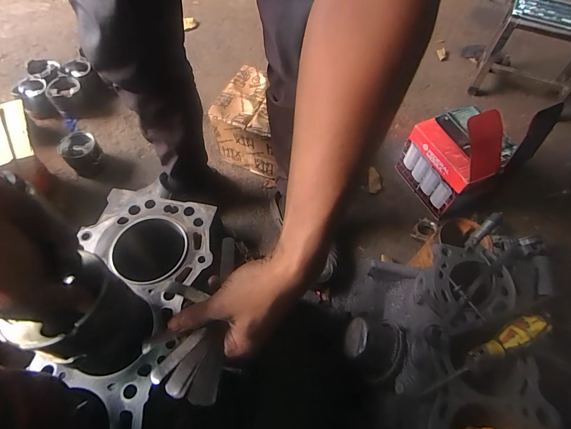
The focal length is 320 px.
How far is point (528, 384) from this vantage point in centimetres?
38.4

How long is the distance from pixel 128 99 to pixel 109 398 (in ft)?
1.537

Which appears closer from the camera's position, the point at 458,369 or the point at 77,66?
the point at 458,369

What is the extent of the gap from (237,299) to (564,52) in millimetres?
1406

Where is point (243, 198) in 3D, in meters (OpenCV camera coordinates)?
(-0.110, -0.042, 0.849)

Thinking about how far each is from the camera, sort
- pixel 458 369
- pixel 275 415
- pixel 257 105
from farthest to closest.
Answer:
pixel 257 105, pixel 275 415, pixel 458 369

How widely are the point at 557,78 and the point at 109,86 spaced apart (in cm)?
145.0

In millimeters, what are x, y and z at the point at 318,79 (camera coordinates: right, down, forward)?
(24, -100, 236)

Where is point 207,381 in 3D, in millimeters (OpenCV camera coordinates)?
(-65, 138, 264)

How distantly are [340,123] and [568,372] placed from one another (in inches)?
22.83

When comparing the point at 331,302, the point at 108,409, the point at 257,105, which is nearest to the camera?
the point at 108,409

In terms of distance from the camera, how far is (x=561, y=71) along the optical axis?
1.051 m

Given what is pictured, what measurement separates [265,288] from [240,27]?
1.331 m

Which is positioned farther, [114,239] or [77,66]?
[77,66]

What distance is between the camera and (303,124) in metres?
0.251

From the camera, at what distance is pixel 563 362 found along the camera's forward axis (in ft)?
1.647

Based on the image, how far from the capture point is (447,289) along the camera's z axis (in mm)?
450

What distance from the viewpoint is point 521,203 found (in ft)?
3.303

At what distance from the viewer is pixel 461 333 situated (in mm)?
414

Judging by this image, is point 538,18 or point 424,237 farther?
point 538,18

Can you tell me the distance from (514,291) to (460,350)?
0.405 feet

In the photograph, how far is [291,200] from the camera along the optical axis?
262mm

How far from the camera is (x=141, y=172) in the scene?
35.44 inches
